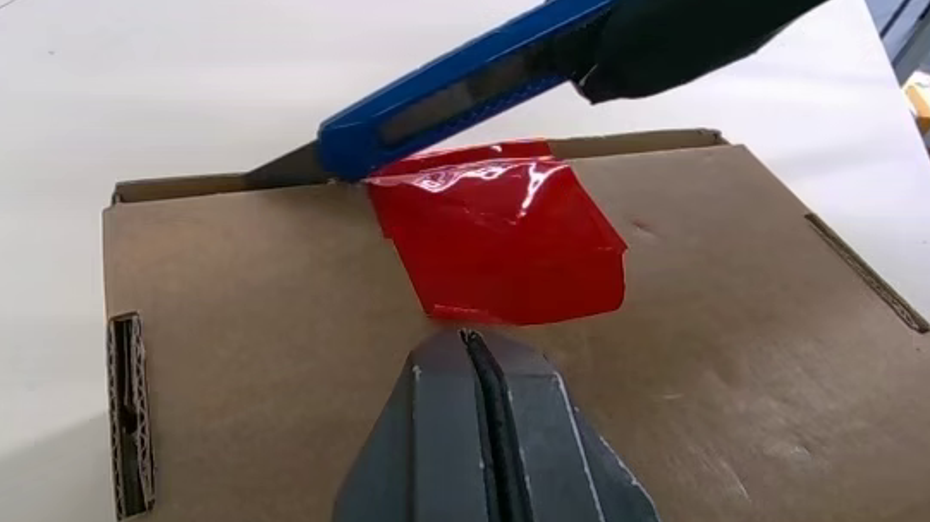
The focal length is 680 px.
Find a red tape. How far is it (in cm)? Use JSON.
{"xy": [501, 239], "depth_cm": 12.6}
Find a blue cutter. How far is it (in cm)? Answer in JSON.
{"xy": [506, 67], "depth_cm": 13.0}
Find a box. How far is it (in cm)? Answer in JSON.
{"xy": [776, 395], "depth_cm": 11.0}
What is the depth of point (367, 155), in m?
0.133
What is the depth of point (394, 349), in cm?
10.7
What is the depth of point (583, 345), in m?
0.113
